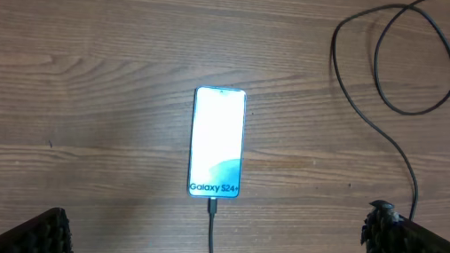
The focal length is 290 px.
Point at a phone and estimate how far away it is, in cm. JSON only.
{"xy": [217, 134], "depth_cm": 41.9}
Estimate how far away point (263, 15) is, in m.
0.45
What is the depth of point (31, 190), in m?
0.37
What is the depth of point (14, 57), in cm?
38.0
